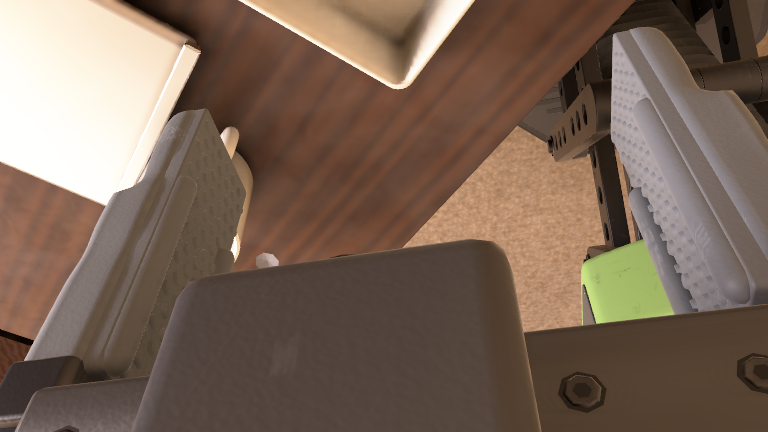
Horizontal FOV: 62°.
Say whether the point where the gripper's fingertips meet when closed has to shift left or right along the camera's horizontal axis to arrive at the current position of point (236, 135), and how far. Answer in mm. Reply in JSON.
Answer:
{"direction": "left", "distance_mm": 112}

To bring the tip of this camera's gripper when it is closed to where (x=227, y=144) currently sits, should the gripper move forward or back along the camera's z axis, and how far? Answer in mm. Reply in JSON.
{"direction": "forward", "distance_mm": 285}

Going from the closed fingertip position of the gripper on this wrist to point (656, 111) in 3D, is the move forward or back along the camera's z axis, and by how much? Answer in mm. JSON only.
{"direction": "back", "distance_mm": 40}

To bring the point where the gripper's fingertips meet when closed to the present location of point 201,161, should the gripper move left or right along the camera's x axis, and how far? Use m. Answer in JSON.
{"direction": "left", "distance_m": 0.048}

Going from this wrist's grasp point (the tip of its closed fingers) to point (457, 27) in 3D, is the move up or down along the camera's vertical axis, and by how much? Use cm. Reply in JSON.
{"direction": "up", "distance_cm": 10.6}

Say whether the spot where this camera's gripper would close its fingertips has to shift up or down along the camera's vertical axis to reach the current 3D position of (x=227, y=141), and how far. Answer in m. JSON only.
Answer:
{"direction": "up", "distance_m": 0.029}

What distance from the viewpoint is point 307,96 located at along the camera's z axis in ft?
1.55

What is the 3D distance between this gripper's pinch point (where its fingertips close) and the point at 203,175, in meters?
0.05

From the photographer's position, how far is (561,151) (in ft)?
3.02

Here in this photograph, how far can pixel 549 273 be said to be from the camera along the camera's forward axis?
1.82 metres

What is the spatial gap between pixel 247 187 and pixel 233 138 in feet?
0.20

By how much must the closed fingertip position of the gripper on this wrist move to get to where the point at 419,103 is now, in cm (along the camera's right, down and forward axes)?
(2.0, -6.1, 32.0)

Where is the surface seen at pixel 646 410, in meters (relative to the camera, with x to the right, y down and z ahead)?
(0.026, 0.020, 0.064)

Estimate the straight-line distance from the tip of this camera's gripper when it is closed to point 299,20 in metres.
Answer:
0.25

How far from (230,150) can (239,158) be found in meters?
0.06

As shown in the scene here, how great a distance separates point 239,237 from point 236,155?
0.07m

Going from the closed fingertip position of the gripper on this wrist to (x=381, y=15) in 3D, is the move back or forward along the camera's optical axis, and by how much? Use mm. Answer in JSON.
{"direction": "forward", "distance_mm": 270}

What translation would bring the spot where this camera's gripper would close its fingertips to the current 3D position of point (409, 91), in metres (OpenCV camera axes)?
(0.012, -0.068, 0.313)

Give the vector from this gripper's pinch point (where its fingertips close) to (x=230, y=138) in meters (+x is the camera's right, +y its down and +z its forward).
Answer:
(-0.114, -0.031, 0.290)

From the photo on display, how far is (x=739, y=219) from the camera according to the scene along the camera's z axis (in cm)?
9.3
